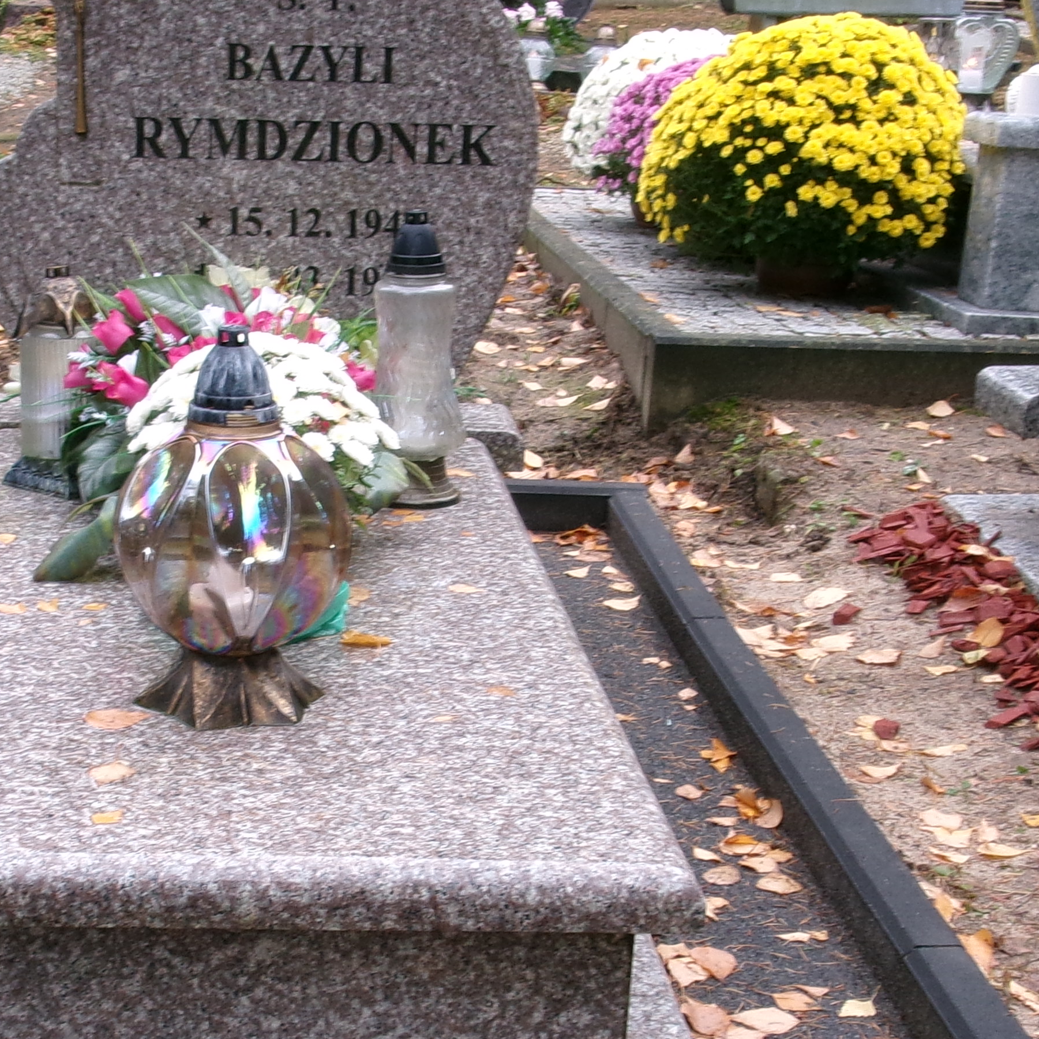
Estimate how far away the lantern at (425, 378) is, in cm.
284.3
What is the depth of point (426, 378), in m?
2.78
